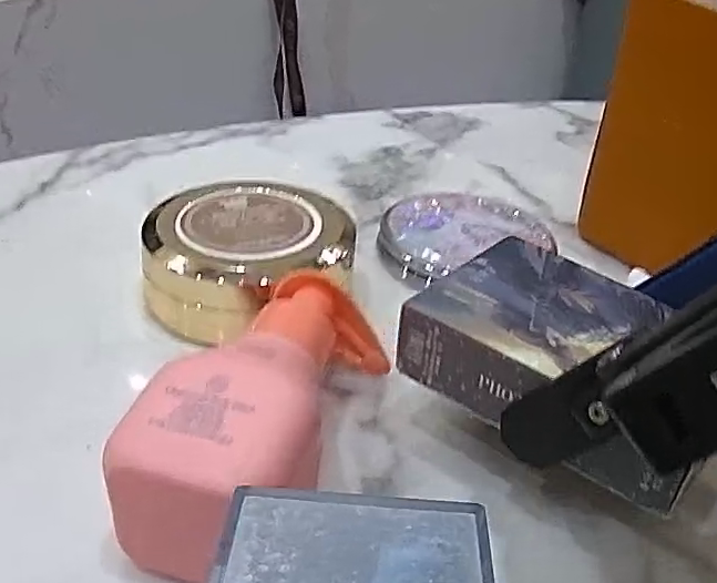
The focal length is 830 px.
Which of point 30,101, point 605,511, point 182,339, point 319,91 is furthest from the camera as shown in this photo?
point 319,91

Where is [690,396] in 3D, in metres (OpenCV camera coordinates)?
(0.056, 0.016, 0.132)

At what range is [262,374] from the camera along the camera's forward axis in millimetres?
191

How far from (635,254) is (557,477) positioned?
137 millimetres

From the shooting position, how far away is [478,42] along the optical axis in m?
1.440

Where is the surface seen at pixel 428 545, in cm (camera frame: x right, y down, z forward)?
(1.1, 4.0, 12.8)

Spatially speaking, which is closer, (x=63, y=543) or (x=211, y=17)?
(x=63, y=543)

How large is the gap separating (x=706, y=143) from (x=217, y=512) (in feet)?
0.753

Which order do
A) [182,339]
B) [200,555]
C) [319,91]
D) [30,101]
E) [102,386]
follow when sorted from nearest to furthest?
[200,555], [102,386], [182,339], [30,101], [319,91]

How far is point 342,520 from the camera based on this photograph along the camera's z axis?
13.3cm

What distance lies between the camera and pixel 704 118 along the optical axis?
0.290 meters

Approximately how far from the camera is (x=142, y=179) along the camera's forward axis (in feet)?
1.202

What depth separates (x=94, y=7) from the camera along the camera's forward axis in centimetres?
115.0

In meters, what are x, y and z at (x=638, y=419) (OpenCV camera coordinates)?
(0.050, 0.022, 0.139)

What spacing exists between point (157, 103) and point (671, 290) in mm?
1165

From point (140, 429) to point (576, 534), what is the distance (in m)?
0.118

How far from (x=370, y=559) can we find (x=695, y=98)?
0.238 m

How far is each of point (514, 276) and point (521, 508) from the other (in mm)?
64

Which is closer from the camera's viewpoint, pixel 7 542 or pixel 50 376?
pixel 7 542

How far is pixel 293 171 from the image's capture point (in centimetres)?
38.2

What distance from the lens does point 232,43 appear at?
1272 millimetres

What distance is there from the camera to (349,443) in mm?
233

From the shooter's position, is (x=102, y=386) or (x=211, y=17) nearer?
(x=102, y=386)
